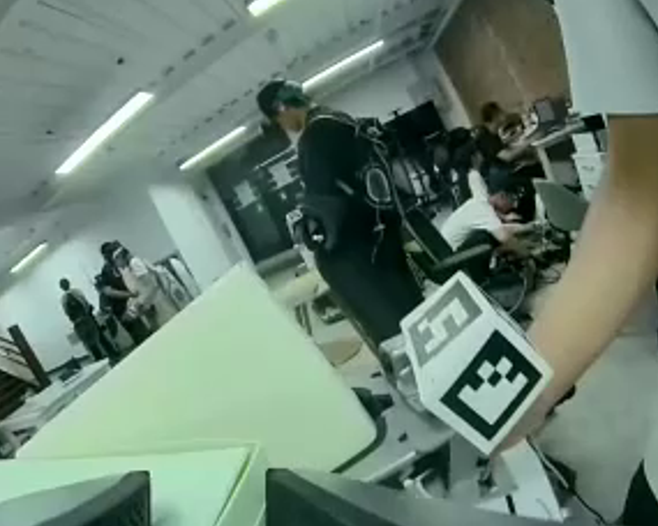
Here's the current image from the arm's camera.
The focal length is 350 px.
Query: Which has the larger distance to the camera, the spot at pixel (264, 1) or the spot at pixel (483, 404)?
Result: The spot at pixel (264, 1).
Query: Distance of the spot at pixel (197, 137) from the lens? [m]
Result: 4.55 meters.
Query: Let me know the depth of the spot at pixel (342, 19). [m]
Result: 4.03 meters.
